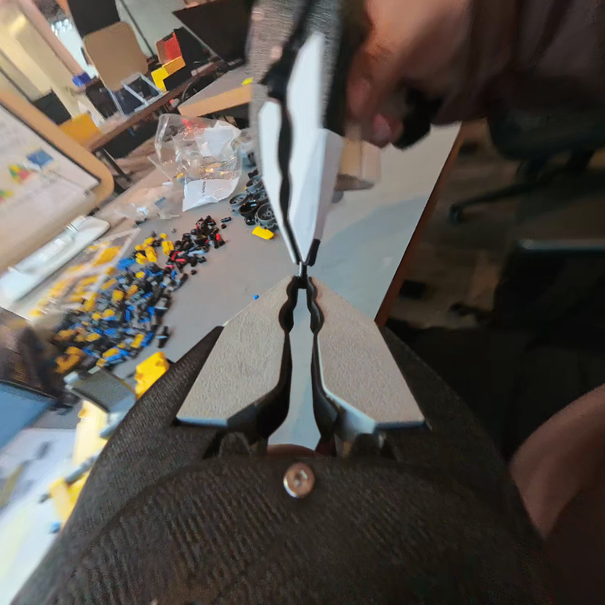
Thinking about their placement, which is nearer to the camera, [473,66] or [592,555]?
[592,555]

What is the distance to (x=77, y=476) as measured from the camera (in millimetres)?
135

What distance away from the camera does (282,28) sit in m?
0.130

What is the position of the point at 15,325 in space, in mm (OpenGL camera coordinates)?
(-383, -31, -338)

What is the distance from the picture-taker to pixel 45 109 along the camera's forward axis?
2.488 metres

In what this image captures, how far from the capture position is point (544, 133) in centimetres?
61.7

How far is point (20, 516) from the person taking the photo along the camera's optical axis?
0.190m

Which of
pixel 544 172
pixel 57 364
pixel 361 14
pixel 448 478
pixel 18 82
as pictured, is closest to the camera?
pixel 448 478

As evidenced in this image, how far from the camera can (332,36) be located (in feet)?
0.349

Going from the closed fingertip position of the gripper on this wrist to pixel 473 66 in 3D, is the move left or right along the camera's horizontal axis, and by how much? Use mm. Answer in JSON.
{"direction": "right", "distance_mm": 106}

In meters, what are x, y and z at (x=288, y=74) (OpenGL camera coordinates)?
(-0.008, 0.131, -0.146)

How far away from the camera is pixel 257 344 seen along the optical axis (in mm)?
87

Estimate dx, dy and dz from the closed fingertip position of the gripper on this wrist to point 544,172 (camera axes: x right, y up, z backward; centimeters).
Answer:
(82.3, 42.9, -71.2)

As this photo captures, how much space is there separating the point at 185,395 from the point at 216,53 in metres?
1.003

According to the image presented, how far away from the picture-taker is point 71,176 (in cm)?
47.1

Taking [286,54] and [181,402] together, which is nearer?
[181,402]

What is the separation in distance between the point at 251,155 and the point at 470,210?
1.097 meters

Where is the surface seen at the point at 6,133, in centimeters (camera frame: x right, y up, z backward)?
(-50.3, 28.7, -43.1)

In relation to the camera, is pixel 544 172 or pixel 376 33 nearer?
pixel 376 33

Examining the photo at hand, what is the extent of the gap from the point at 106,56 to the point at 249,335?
2.191 metres

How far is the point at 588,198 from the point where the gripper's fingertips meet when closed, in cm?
23.9

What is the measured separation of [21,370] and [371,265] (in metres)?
0.363

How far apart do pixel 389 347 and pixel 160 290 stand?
0.996 ft

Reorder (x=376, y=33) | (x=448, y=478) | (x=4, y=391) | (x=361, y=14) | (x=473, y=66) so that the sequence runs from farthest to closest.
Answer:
1. (x=4, y=391)
2. (x=473, y=66)
3. (x=376, y=33)
4. (x=361, y=14)
5. (x=448, y=478)

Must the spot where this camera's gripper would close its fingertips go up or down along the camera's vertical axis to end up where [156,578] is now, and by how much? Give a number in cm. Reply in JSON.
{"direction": "down", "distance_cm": 5.7}

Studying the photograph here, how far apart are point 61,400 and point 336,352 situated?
0.312 m

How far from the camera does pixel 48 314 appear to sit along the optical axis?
38.4 cm
